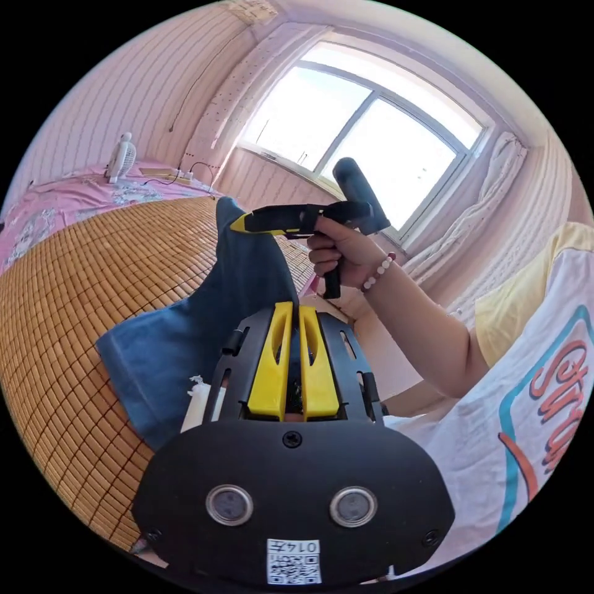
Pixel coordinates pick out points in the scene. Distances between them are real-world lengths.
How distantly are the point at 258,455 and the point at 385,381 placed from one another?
1.275 metres

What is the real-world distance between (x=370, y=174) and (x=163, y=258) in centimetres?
181.8

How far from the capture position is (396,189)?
1.349m

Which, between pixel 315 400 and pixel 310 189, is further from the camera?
pixel 310 189

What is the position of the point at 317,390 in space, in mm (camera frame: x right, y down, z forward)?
(8, 36, 68)

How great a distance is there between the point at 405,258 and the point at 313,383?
186.1 centimetres

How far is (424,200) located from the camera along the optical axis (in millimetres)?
1285

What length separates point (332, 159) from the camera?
133.8 centimetres

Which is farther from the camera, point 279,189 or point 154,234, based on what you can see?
point 279,189

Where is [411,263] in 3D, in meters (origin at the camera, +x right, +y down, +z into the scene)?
(1.051, -0.366, 1.407)

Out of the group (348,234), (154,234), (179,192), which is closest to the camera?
(348,234)

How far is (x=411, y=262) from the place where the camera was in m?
1.414

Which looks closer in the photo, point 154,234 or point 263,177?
point 154,234

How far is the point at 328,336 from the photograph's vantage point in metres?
0.093

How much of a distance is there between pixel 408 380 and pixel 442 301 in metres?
0.884

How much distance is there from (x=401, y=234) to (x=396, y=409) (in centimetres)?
164.2

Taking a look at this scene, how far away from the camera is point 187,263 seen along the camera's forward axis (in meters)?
0.504

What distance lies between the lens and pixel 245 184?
151.8cm

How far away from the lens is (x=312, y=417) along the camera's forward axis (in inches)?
2.37

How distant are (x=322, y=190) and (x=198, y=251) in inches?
52.35

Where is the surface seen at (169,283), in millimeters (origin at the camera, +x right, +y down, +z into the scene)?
(-370, -57, 416)

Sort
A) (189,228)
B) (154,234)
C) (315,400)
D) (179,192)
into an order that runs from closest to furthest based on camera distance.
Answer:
(315,400)
(154,234)
(189,228)
(179,192)

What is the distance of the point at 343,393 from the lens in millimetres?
65
